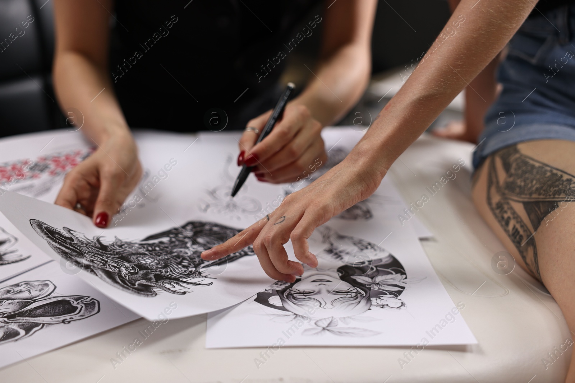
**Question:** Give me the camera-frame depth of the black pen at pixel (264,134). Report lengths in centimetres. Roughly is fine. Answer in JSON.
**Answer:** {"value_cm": 52}

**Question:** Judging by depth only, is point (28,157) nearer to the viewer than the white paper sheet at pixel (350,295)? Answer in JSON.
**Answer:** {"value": false}

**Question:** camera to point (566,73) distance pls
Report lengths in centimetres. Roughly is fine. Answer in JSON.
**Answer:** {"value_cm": 53}

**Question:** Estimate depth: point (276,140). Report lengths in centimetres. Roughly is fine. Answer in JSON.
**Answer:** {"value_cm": 51}

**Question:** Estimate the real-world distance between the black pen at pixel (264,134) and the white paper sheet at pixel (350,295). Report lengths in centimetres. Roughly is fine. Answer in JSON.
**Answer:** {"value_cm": 19}

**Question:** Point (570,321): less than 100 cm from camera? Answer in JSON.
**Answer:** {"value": true}

